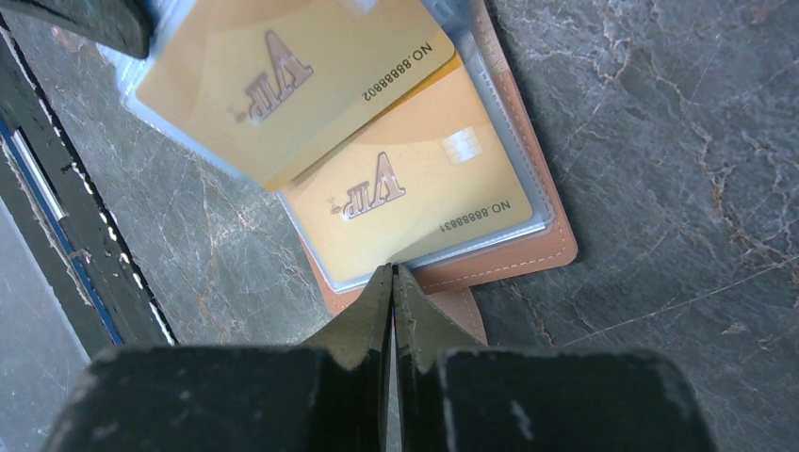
If you convert top-origin pixel y to y-up coordinates using y' = height - y, which has the smaller y', the gold card at 275,72 or the brown wallet at 539,251?
(A) the gold card
(B) the brown wallet
-> B
To crop the brown wallet at 539,251 out of this picture while leaving the gold card at 275,72 in, which edge, left or right, should the crop come from?
(A) right
(B) left
-> A
In pixel coordinates, is x of the gold card at 275,72 minus x of the brown wallet at 539,251 negative or positive?
(A) positive
(B) negative
-> B
